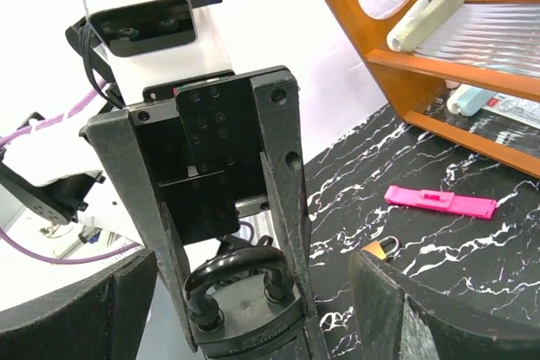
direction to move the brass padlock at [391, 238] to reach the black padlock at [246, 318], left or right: left
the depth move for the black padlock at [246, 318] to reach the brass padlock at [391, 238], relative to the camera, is farther
